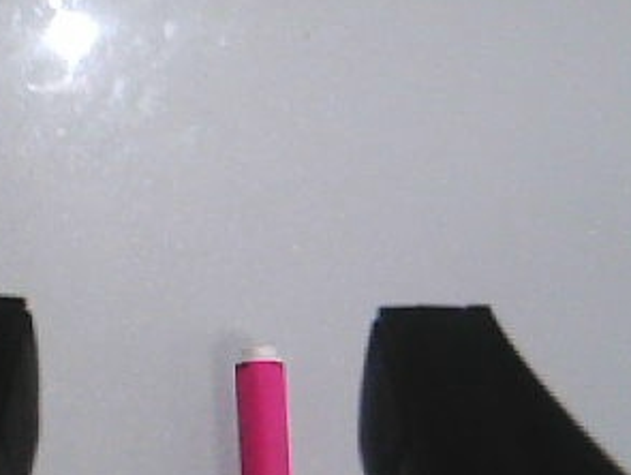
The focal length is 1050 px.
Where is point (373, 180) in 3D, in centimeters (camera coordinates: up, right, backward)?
(2.0, 2.0, -37.2)

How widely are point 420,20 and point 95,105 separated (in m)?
0.125

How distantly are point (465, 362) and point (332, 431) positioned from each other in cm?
24.8

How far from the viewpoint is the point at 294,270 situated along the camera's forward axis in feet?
1.179

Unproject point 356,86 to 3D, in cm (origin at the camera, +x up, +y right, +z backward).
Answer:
(5.5, 1.5, -38.1)

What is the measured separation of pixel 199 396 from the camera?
1.129ft

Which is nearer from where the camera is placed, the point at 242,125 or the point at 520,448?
the point at 520,448

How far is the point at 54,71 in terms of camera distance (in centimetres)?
36.5

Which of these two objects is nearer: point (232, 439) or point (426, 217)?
point (232, 439)

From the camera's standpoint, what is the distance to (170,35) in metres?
0.376

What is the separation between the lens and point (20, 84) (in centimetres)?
36.2

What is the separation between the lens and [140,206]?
1.171ft

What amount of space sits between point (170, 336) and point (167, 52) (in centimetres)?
10.3

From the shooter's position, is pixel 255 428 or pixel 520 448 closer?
pixel 520 448

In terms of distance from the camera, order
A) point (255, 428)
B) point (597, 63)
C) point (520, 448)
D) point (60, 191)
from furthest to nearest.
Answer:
point (597, 63) > point (60, 191) > point (255, 428) > point (520, 448)

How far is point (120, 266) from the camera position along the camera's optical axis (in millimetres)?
351

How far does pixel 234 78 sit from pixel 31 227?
0.296 feet

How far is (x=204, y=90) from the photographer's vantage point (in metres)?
0.372

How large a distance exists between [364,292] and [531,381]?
0.846ft

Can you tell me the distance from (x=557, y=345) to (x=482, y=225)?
0.151ft

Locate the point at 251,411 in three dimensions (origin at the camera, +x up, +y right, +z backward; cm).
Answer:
(-5.4, -2.0, -33.3)

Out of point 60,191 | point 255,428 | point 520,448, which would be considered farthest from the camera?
point 60,191

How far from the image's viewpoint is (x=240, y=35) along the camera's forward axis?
0.380 meters
